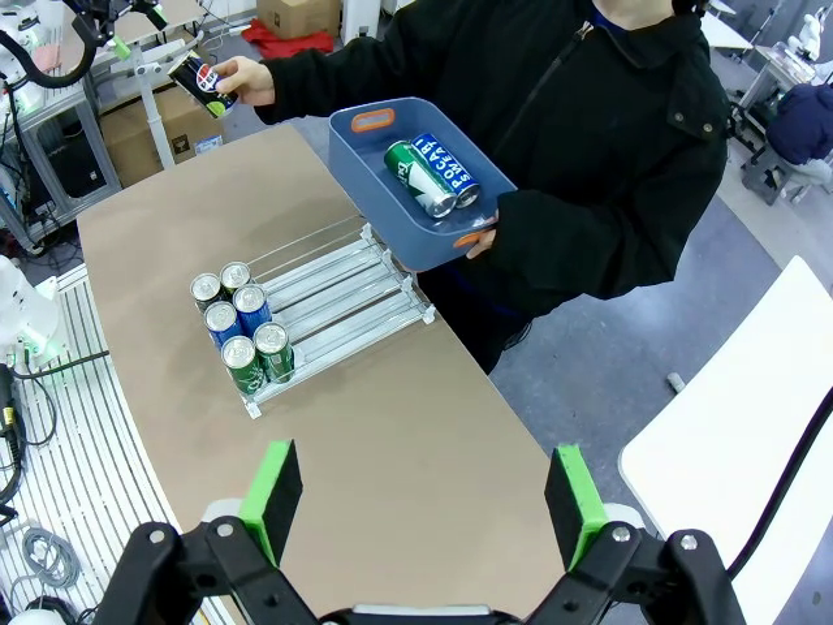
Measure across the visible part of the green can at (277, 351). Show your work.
Physical size ≈ 5.0 cm
Edges: (260, 358), (291, 346)
Apparent size = √((291 − 260)² + (358 − 346)²) = 33 px
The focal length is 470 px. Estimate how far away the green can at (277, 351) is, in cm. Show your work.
Distance = focal length × physical size ÷ apparent size = 470 × 5.0 ÷ 33 = 71.2 cm
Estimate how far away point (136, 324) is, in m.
0.795
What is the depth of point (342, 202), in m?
0.994
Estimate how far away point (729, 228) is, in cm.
255.3
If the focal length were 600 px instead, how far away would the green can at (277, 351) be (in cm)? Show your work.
Distance = focal length × physical size ÷ apparent size = 600 × 5.0 ÷ 33 = 90.9 cm
